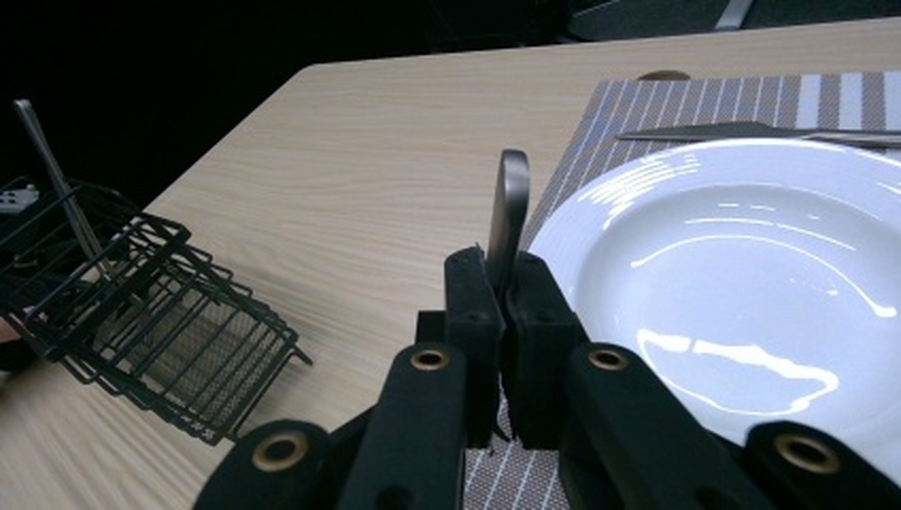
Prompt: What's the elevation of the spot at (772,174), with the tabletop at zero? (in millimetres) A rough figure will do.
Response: Its height is 30 mm.

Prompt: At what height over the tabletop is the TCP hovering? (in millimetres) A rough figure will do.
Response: The tips are 152 mm up.

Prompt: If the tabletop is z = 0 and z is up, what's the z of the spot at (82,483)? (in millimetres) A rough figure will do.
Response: Its height is 0 mm.

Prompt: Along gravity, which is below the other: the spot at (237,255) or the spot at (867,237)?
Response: It's the spot at (237,255).

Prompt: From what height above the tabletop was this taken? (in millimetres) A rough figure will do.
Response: The camera is at 237 mm.

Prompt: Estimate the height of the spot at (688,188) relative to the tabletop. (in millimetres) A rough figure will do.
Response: It's 28 mm up.

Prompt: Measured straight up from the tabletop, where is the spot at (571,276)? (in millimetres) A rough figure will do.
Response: It's 30 mm up.

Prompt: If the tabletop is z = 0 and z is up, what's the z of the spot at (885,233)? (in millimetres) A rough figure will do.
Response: It's 25 mm up.

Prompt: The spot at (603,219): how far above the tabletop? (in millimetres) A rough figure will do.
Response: It's 31 mm up.

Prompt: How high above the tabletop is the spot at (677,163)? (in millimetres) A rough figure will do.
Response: It's 35 mm up.

